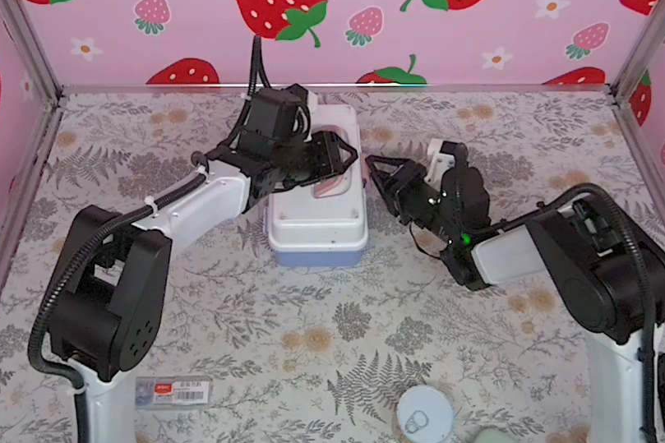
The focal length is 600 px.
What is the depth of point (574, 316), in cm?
60.1
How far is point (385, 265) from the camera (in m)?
0.99
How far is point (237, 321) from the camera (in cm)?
92.5
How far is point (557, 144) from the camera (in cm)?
115.7
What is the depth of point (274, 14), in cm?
115.1
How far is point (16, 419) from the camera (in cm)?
83.5
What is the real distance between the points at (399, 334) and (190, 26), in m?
0.68
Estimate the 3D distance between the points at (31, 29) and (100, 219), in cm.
74.7
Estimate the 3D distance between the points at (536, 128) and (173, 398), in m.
0.82
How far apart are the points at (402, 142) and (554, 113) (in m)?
0.32
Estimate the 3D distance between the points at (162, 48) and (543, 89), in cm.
79.4
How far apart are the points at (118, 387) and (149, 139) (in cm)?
66.8
